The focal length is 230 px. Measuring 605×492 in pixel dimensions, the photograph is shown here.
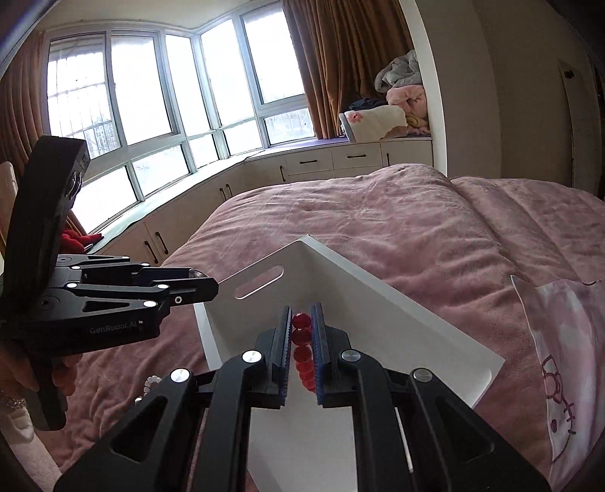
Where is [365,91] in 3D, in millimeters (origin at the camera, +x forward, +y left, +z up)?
(1534, -516, 1323)

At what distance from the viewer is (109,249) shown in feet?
2.432

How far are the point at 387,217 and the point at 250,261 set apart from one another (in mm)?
307

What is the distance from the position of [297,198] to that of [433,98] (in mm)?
1127

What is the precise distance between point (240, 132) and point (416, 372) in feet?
8.763

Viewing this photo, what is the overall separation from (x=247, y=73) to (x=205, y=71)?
56.8 cm

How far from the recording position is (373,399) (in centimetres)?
5.3

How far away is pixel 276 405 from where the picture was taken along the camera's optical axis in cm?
6.3

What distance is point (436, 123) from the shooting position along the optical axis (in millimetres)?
1087

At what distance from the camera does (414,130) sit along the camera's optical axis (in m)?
1.325

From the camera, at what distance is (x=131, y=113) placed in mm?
1249

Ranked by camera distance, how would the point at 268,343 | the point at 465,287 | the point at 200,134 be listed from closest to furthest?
the point at 268,343, the point at 465,287, the point at 200,134

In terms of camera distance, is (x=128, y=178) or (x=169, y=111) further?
(x=169, y=111)

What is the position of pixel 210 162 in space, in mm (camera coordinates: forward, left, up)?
(2279, 1015, 976)

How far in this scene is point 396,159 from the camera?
1.422 meters

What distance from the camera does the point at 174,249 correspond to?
112.2 cm

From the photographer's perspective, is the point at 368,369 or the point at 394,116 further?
the point at 394,116

